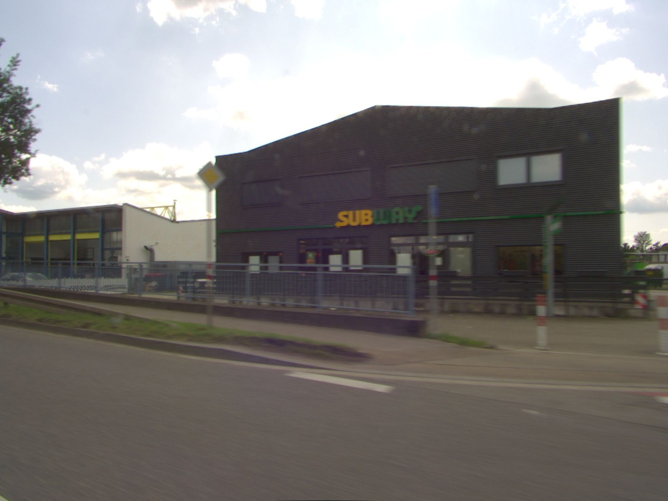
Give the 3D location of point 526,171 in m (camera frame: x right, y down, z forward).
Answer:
(7.54, -2.96, 16.38)

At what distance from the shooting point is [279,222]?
20.3 metres

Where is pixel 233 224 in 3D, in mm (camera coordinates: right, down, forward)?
(-5278, -1293, 21338)

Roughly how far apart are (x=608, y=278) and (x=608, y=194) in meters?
4.06

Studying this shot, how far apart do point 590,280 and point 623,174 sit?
4923mm

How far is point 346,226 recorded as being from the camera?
18.9m

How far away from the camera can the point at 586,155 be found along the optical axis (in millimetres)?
15432

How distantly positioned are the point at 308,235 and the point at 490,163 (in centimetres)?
850

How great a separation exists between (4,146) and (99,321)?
36.0ft

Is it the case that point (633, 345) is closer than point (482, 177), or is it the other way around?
point (633, 345)

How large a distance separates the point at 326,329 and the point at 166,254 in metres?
28.4

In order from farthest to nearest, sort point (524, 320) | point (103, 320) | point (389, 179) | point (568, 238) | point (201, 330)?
point (389, 179), point (568, 238), point (524, 320), point (103, 320), point (201, 330)

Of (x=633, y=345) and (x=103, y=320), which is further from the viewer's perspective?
(x=633, y=345)

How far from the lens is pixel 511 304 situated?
534 inches

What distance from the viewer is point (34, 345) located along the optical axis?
6.74 metres

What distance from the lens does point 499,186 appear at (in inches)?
656

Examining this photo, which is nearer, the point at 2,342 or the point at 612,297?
the point at 2,342

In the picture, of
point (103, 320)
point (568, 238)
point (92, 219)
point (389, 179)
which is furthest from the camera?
point (92, 219)

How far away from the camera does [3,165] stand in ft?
45.2

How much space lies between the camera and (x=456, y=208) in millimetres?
17126

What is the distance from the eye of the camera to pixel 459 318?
506 inches

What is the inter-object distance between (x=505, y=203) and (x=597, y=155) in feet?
11.2

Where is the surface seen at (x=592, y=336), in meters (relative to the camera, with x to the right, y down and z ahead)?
(6.00, 1.93, 9.69)
